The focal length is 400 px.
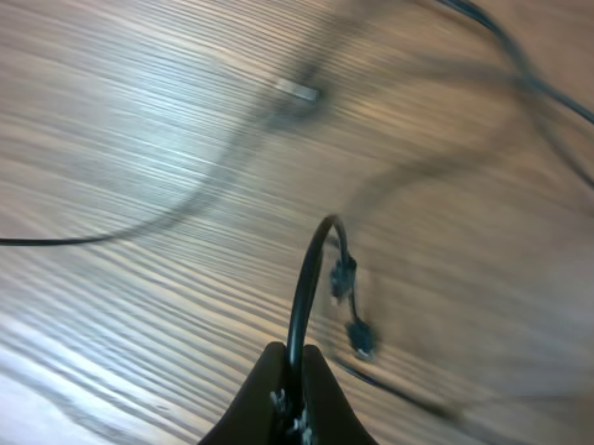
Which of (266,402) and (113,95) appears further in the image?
(113,95)

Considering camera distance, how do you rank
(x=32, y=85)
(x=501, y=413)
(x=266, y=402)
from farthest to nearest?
(x=32, y=85) → (x=501, y=413) → (x=266, y=402)

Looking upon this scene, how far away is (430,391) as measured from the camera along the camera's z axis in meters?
0.242

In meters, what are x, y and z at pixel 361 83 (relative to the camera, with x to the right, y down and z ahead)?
(0.040, -0.086, 0.249)

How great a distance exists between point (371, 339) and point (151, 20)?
245 mm

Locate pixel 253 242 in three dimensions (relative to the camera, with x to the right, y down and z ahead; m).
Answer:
(-0.027, 0.013, 0.250)

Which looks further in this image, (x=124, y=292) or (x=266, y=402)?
(x=124, y=292)

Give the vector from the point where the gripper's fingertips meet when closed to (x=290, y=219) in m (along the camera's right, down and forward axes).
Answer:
(-0.003, -0.036, 0.154)

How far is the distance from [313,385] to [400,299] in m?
0.184

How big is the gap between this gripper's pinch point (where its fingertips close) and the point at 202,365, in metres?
0.175

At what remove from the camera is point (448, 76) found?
0.807 feet

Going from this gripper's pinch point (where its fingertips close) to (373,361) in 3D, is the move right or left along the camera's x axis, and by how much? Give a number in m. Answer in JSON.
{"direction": "right", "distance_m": 0.047}

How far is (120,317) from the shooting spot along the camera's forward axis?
0.832ft

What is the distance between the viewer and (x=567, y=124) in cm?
24.1

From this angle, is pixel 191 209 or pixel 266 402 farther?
pixel 191 209

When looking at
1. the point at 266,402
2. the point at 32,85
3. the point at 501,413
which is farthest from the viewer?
the point at 32,85

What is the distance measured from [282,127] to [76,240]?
151 mm

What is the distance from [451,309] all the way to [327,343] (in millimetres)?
78

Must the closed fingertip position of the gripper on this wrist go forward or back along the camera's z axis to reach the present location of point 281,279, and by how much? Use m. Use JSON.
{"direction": "forward", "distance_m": 0.153}

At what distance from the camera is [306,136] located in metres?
0.249

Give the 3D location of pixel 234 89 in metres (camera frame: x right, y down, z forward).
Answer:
(-0.039, -0.084, 0.253)

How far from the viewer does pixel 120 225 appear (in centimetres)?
25.5

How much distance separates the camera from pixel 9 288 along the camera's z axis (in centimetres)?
25.9

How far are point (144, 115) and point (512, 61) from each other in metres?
0.232

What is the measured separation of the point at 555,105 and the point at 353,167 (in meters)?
0.128

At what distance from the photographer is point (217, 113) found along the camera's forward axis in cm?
25.3

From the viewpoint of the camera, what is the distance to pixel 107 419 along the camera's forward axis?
254 mm
